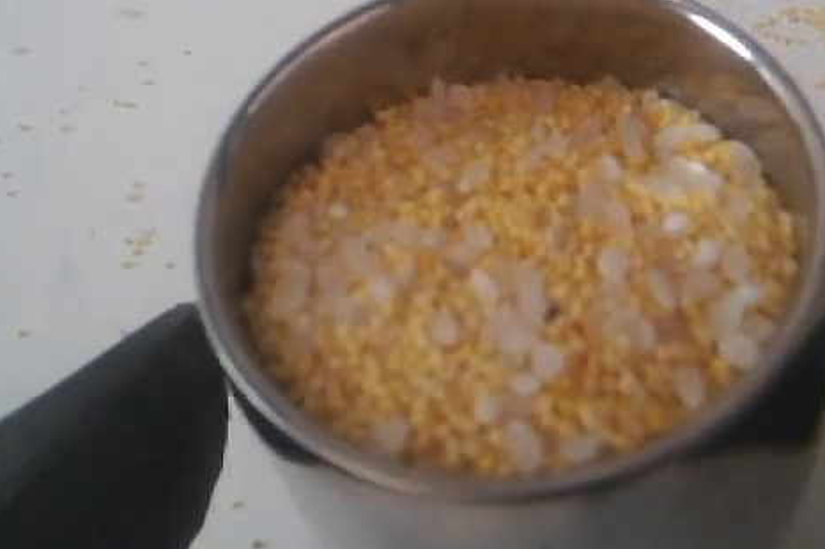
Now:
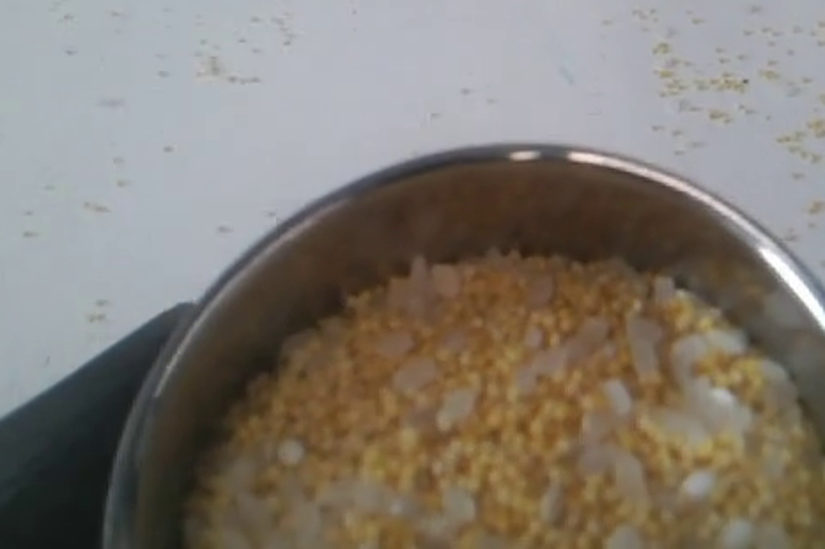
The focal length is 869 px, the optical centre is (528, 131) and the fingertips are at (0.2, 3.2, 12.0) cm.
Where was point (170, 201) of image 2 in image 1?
[194, 96]
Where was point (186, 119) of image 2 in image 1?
[203, 25]
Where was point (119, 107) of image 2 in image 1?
[139, 17]
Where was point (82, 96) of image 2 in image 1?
[103, 8]
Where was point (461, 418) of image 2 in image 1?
[479, 184]
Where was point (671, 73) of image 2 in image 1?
out of view
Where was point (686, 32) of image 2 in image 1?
out of view
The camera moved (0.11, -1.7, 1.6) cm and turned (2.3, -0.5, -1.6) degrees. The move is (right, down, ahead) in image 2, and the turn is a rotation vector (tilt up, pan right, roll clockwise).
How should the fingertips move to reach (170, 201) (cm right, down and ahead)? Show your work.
Same point in image 1: (194, 96)
Lens distortion: small
With the camera's turn undone = (194, 96) rotated by (-2.3, 0.5, 1.6) degrees = (204, 122)
Parallax in y = 122 - 201 = -79 px
Pixels from centre = 122 - 131 = -9 px
Depth = (focal length * move down - pixels from centre * move ahead) / parallax = (869 * (-1.7) - (-9) * 1.6) / (-79) = (-1477.3 - (-14.4)) / (-79) = -1462.9 / (-79) = 18.5 cm
Right of the camera = (x - centre x) * depth / focal length = (170 - 528) * 18.5 / 869 = -7.6 cm
Down from the camera = (y - centre y) * depth / focal length = (201 - 131) * 18.5 / 869 = 1.5 cm
From the fingertips = (right, down, depth) - fingertips = (-7.6, 1.5, 18.5) - (0.2, 3.2, 12.0) = (-7.8, -1.7, 6.5) cm
Between the fingers? no
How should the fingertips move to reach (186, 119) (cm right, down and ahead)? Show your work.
Same point in image 1: (203, 25)
Lens distortion: small
With the camera's turn undone = (203, 25) rotated by (-2.3, 0.5, 1.6) degrees = (216, 52)
Parallax in y = 52 - 119 = -67 px
Pixels from centre = 52 - 131 = -79 px
Depth = (focal length * move down - pixels from centre * move ahead) / parallax = (869 * (-1.7) - (-79) * 1.6) / (-67) = (-1477.3 - (-126.4)) / (-67) = -1350.9 / (-67) = 20.2 cm
Right of the camera = (x - centre x) * depth / focal length = (186 - 528) * 20.2 / 869 = -7.9 cm
Down from the camera = (y - centre y) * depth / focal length = (119 - 131) * 20.2 / 869 = -0.3 cm
From the fingertips = (right, down, depth) - fingertips = (-7.9, -0.3, 20.2) - (0.2, 3.2, 12.0) = (-8.1, -3.5, 8.2) cm
Between the fingers? no
